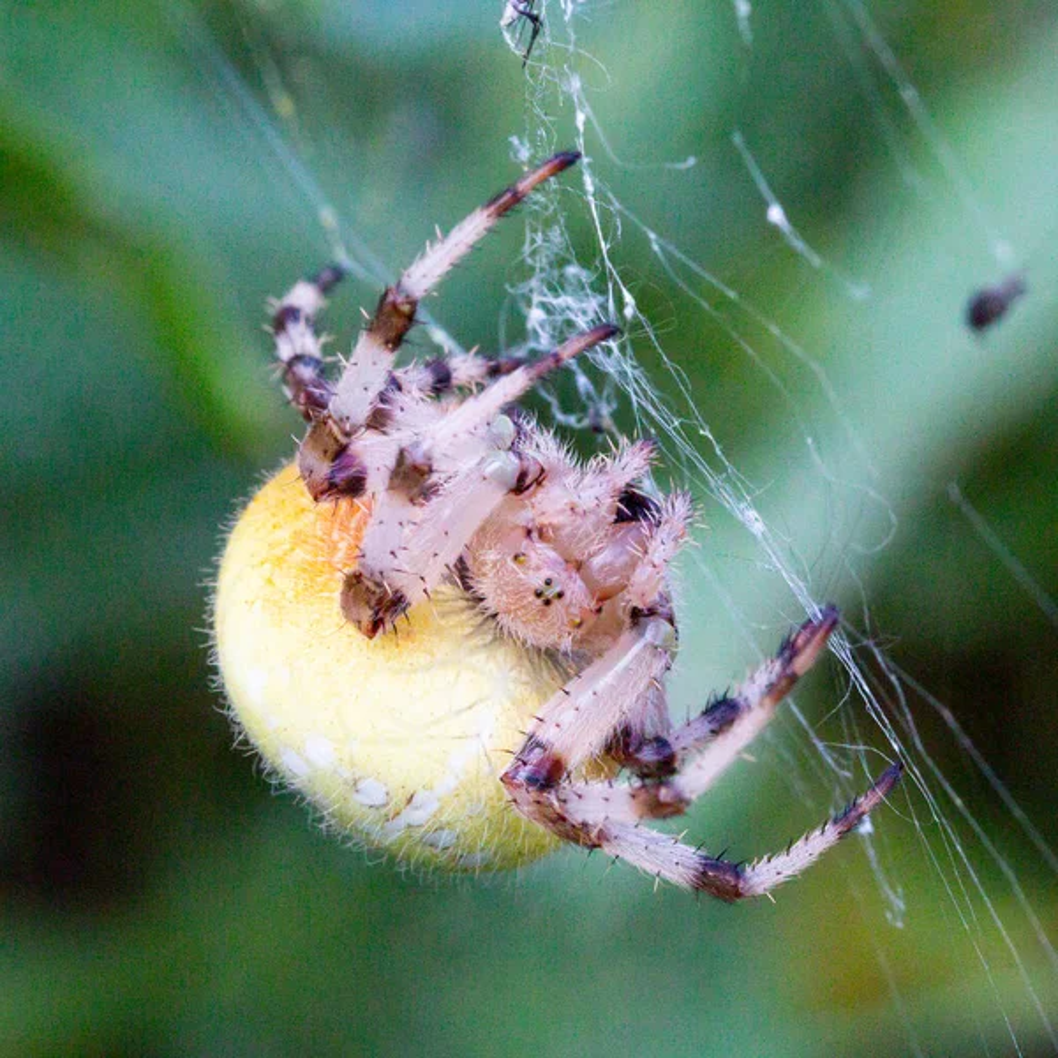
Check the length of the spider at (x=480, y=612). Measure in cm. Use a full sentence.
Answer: The maximum extent of the spider at (x=480, y=612) is roughly 2.5 centimeters.
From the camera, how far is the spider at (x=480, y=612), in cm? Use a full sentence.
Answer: Seen from the camera, the spider at (x=480, y=612) lies at a depth of 5.8 centimeters.
